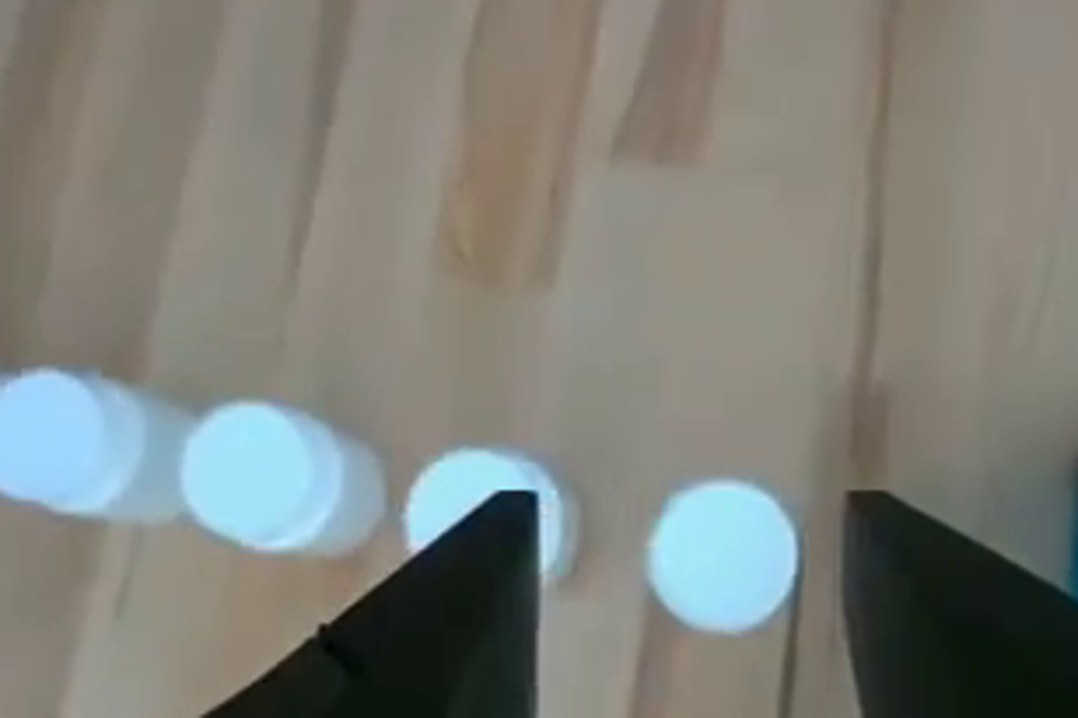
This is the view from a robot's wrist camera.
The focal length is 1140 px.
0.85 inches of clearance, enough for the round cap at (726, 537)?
No
